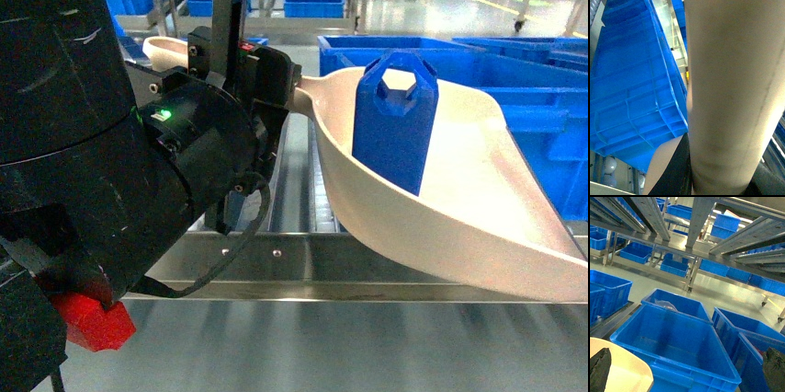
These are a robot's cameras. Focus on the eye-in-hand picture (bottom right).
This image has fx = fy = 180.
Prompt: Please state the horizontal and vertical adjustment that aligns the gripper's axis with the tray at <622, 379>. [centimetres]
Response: 8.0 centimeters left / 19.6 centimeters down

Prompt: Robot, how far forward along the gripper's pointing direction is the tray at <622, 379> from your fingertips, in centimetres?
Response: 12.6 centimeters

